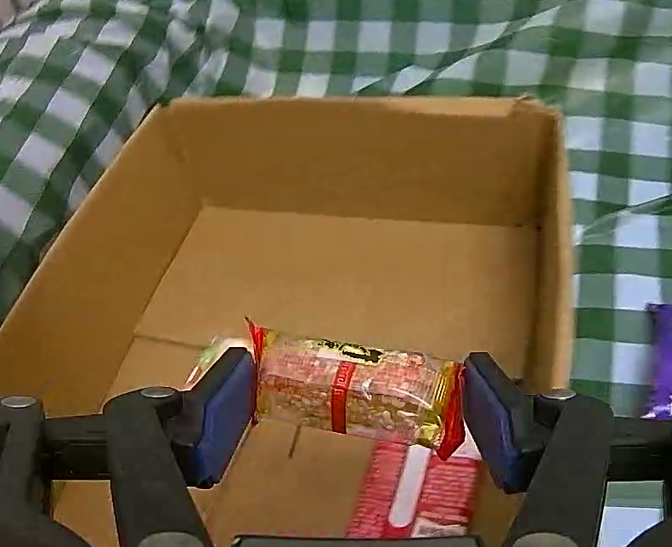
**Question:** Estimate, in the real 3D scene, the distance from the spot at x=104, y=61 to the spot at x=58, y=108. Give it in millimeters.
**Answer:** 76 millimeters.

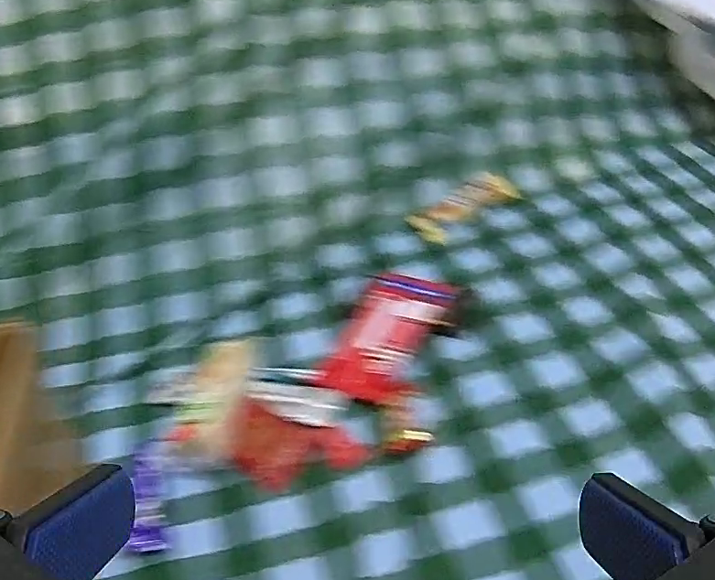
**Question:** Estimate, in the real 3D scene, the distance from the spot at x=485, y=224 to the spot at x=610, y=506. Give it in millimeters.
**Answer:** 627 millimeters.

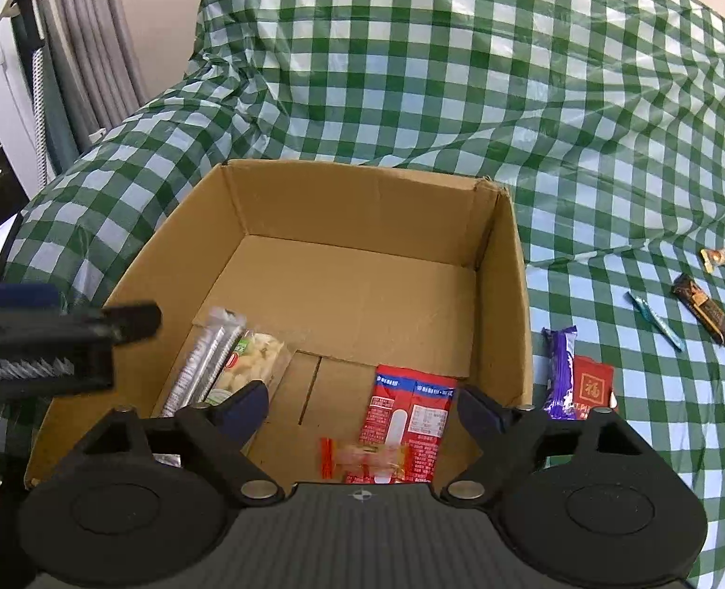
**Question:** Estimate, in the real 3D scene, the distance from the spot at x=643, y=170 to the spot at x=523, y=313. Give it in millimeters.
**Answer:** 424 millimeters.

